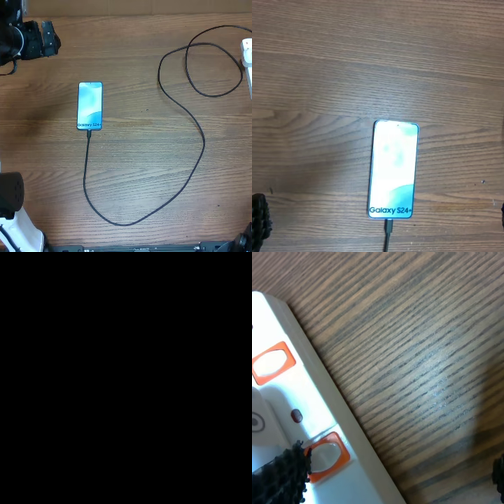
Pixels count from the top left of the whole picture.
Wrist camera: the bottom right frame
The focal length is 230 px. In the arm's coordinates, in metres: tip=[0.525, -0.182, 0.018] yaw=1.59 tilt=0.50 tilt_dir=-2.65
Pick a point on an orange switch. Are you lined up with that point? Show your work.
Orange switch: pixel (326, 455)
Where the gripper would land: (420, 443)
Gap right in the image ≈ -0.040 m
Gap up in the image ≈ -0.002 m
Image right, in the arm's axes = (cos(yaw), sin(yaw)) = (cos(1.59), sin(1.59)) = (-0.019, 1.000)
Image up, in the arm's axes = (-sin(yaw), cos(yaw)) = (-1.000, -0.019)
Move = gap right * image right + gap up * image up = -0.040 * (-0.019, 1.000) + (-0.002) * (-1.000, -0.019) = (0.003, -0.040) m
New position = tip + move = (0.525, -0.182) + (0.003, -0.040) = (0.528, -0.222) m
Distance to move = sqrt(0.003^2 + (-0.040)^2) = 0.040 m
Lined up (within 0.02 m)? 0.040 >= 0.02, so no
